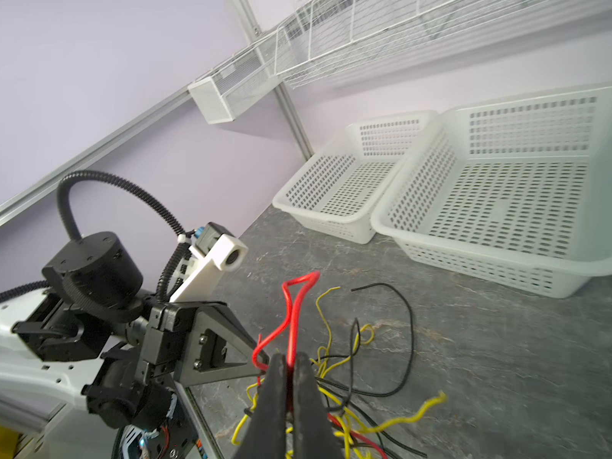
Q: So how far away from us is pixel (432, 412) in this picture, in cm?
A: 31.5 cm
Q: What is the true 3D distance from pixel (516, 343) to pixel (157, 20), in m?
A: 0.908 m
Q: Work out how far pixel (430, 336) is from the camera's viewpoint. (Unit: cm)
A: 37.2 cm
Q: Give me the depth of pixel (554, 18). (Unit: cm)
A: 42.2 cm
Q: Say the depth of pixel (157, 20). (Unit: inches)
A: 23.5 in
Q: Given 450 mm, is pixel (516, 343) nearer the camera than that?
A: yes
